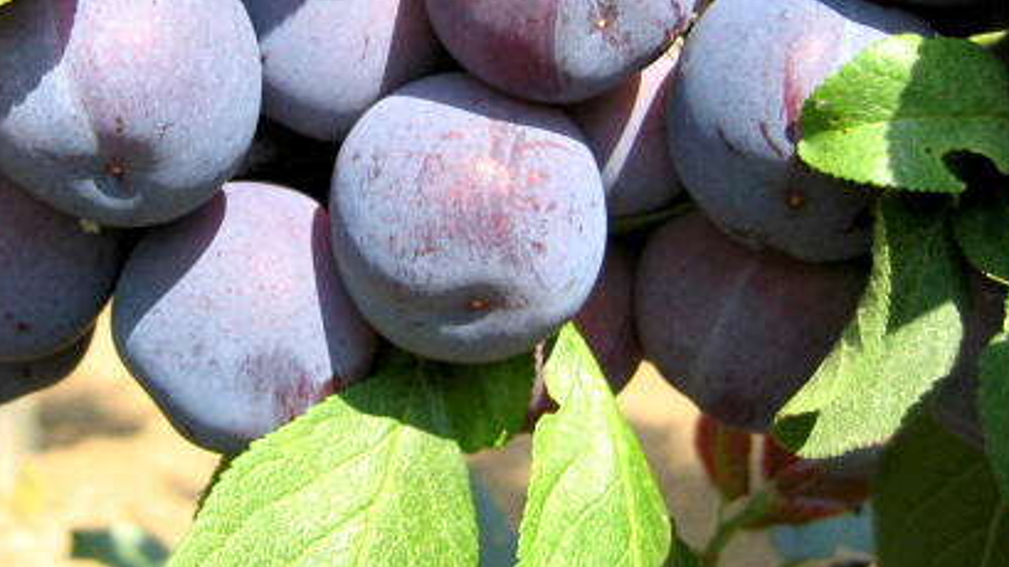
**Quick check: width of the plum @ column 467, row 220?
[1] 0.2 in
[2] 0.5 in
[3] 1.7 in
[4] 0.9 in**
[3]

